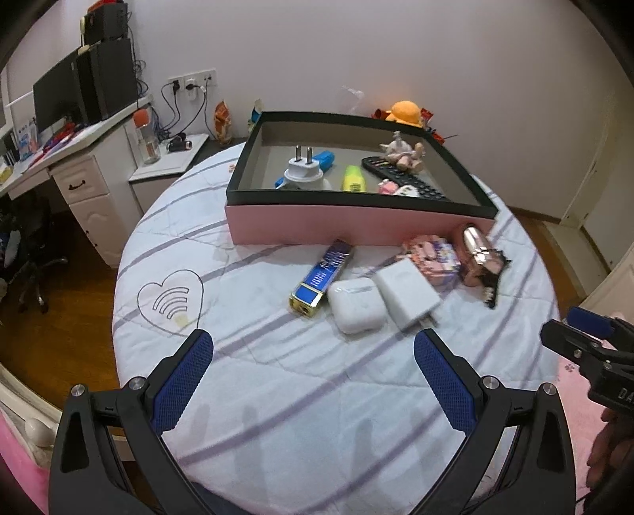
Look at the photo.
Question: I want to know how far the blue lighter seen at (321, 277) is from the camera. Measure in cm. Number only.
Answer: 19.2

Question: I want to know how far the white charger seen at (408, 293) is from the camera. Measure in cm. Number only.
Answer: 18.0

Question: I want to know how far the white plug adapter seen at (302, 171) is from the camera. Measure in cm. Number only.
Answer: 21.2

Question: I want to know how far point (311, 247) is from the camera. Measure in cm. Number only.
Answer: 22.9

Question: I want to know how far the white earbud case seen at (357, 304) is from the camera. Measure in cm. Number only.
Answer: 17.5

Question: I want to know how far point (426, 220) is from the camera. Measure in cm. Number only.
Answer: 21.3

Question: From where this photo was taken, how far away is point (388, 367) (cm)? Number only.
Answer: 15.9

